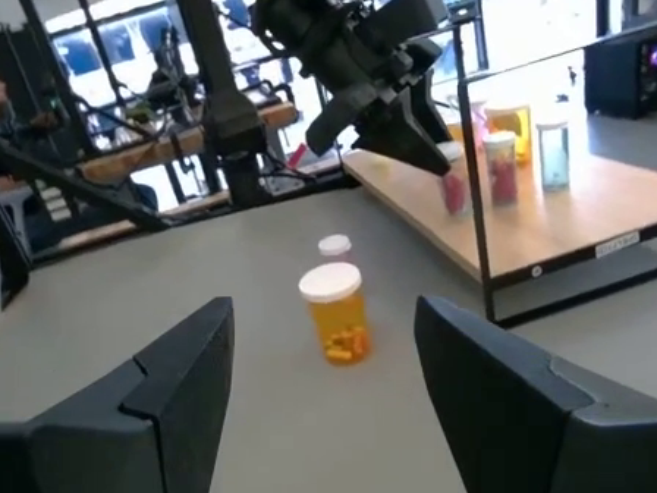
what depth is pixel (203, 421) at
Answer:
7.4 centimetres
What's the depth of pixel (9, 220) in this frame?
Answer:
65.4 centimetres
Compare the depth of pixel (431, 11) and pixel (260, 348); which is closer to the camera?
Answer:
pixel (431, 11)
